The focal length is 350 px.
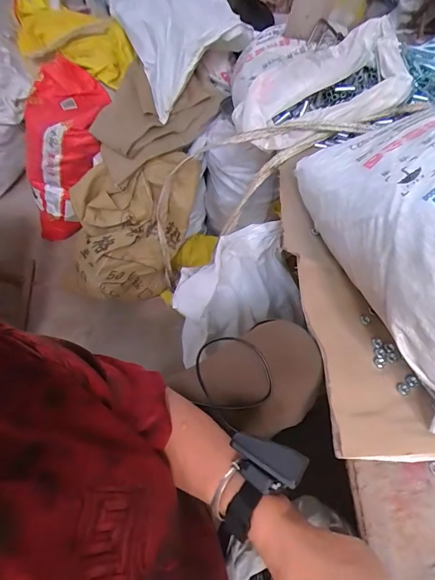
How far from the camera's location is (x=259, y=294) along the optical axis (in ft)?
2.56

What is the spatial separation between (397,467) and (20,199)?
1.37 meters

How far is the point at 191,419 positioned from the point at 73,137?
0.83 metres

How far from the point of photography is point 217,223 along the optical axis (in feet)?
3.73

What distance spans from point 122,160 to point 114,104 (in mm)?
246

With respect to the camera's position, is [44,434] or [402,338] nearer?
[44,434]

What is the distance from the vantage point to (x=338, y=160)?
0.54m

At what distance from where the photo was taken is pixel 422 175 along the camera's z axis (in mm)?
394

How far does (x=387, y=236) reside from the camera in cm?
39.3

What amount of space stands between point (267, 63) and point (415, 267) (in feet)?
2.29

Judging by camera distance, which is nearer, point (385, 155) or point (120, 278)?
point (385, 155)

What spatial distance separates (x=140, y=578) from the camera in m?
0.25

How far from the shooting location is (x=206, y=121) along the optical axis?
93.4cm

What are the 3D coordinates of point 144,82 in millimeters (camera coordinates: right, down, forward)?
(-198, -562, 947)

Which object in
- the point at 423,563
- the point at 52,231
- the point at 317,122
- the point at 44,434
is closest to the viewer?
the point at 44,434

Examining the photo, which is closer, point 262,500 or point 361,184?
point 262,500

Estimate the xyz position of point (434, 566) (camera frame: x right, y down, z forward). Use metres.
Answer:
(0.220, 0.281, 0.354)

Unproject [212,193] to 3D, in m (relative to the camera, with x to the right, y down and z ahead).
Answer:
(-0.015, -0.299, 1.080)

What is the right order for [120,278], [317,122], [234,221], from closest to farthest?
[317,122]
[234,221]
[120,278]

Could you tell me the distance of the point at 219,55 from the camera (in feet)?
3.21

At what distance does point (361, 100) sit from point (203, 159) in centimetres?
42.9

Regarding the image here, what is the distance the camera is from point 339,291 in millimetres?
506

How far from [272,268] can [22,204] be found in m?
1.00
